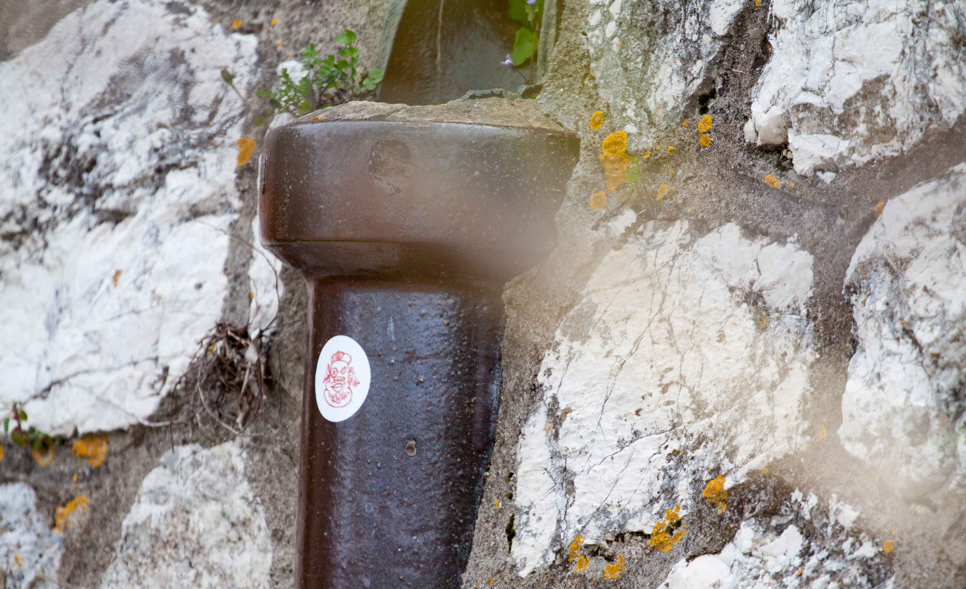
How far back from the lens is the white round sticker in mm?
510 millimetres.

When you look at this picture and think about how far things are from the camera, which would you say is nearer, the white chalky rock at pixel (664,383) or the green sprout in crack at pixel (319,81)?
The white chalky rock.

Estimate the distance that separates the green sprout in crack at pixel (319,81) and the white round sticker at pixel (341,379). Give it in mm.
231 millimetres.

